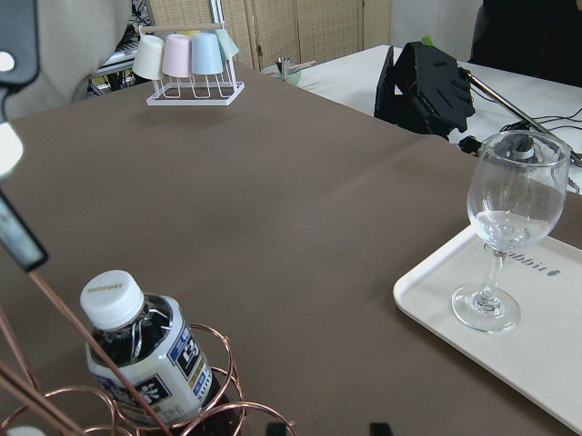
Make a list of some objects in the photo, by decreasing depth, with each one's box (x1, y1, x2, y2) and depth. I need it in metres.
- light green bowl: [262, 64, 301, 85]; 1.357 m
- white cup rack: [139, 16, 245, 106]; 1.145 m
- pastel cup: [215, 29, 239, 62]; 1.041 m
- pastel cup: [133, 35, 165, 80]; 0.993 m
- pastel cup: [162, 34, 191, 77]; 0.987 m
- pastel cup: [192, 33, 223, 74]; 0.976 m
- white tray: [394, 227, 582, 434]; 0.406 m
- clear wine glass: [452, 131, 569, 332]; 0.346 m
- plastic bottle: [81, 270, 235, 436]; 0.250 m

